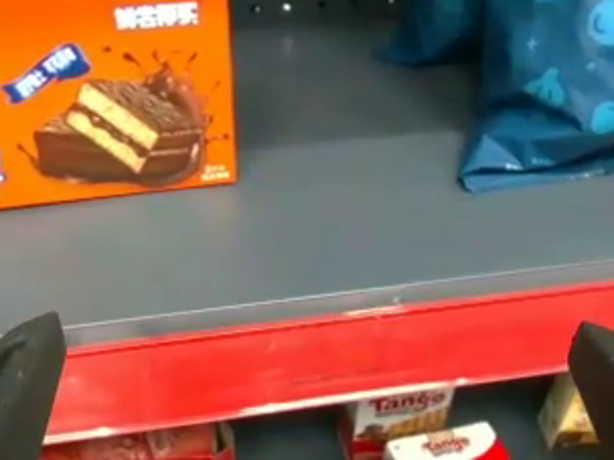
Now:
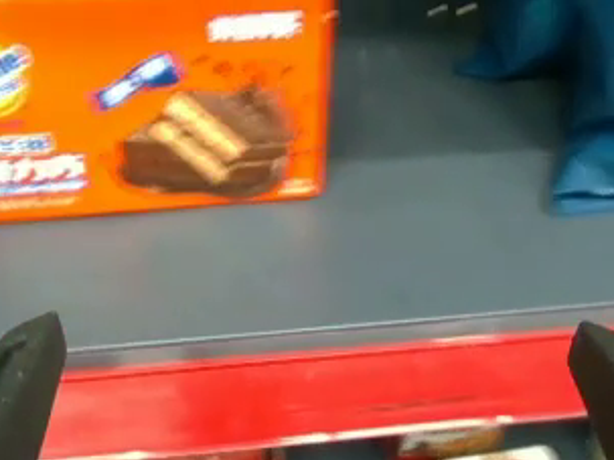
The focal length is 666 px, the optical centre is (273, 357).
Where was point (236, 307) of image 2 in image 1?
[153, 290]
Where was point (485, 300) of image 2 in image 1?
[395, 274]
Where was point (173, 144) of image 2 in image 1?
[88, 135]
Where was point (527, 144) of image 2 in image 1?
[440, 125]
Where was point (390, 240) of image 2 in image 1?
[306, 220]
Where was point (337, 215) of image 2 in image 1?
[258, 199]
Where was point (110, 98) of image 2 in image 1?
[21, 90]
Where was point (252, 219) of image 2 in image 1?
[173, 206]
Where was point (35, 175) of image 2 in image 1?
out of view
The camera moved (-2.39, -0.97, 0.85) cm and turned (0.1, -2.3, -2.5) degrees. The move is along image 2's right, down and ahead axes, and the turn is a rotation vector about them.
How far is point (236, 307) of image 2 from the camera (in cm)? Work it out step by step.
In image 1: (153, 290)
Lens distortion: small
With the camera's turn undone = (153, 290) rotated by (-0.1, 2.3, 2.5) degrees = (183, 287)
Parallax in x = 183 − 236 = -53 px
Pixels from centre = 183 − 273 = -90 px
Depth = (focal length × move right − pixels from centre × move ahead) / parallax = (666 × (-2.39) − (-90) × 0.85) / (-53) = (-1591.74 − (-76.5)) / (-53) = -1515.24 / (-53) = 28.6 cm
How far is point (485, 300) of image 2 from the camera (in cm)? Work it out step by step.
In image 1: (395, 274)
Lens distortion: small
With the camera's turn undone = (395, 274) rotated by (-0.1, 2.3, 2.5) degrees = (426, 281)
Parallax in x = 426 − 485 = -59 px
Pixels from centre = 426 − 273 = 153 px
Depth = (focal length × move right − pixels from centre × move ahead) / parallax = (666 × (-2.39) − 153 × 0.85) / (-59) = (-1591.74 − 130.05) / (-59) = -1721.79 / (-59) = 29.2 cm
